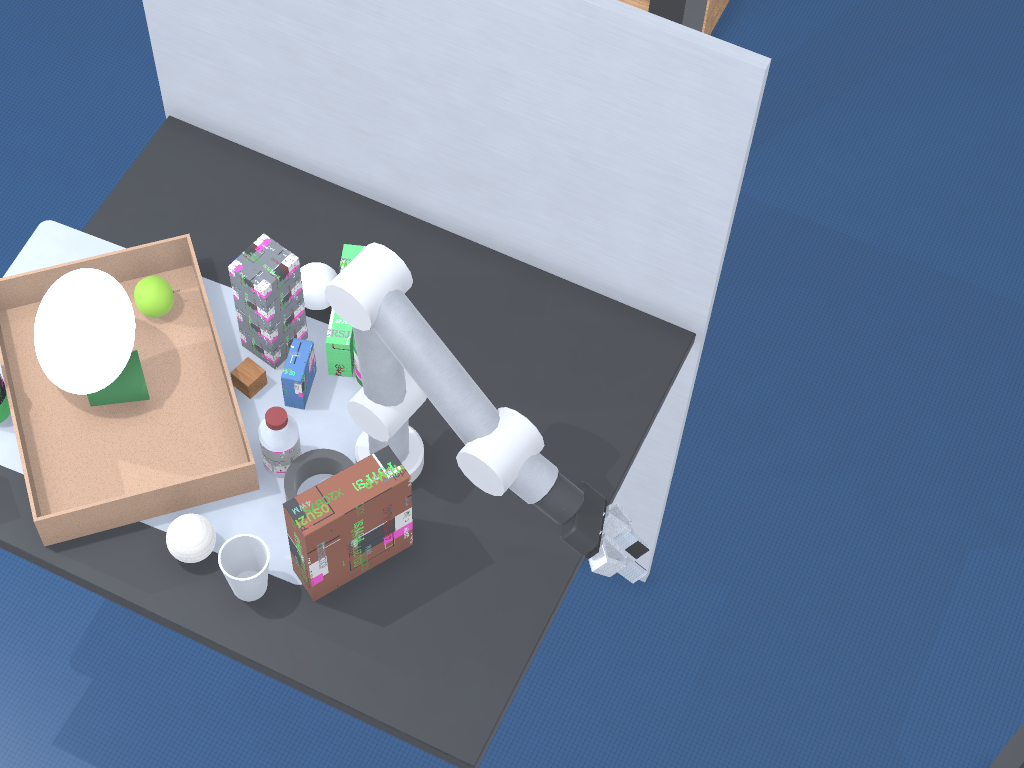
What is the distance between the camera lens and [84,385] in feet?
8.207

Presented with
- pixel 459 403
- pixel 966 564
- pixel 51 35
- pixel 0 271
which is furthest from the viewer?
pixel 51 35

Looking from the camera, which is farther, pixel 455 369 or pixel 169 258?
pixel 169 258

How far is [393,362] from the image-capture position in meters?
2.282

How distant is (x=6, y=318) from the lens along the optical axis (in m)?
2.630

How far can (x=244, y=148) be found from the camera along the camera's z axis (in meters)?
2.812

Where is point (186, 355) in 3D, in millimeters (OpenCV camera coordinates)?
(-472, -41, 2609)

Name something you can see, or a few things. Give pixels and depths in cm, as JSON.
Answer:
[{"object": "ball", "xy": [316, 284], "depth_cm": 260.6}]

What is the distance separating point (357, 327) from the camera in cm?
218.7

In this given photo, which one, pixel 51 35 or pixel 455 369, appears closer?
pixel 455 369

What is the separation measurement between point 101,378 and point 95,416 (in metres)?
0.083

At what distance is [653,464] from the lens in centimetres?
304.0

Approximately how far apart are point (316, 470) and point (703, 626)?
1120 mm

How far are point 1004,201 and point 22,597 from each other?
220.9cm

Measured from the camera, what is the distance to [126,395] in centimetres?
252.0

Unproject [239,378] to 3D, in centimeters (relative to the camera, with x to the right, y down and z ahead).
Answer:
(-38.7, -0.8, 255.4)

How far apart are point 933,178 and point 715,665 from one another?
126.9 cm

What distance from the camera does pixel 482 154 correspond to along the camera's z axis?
255.5cm
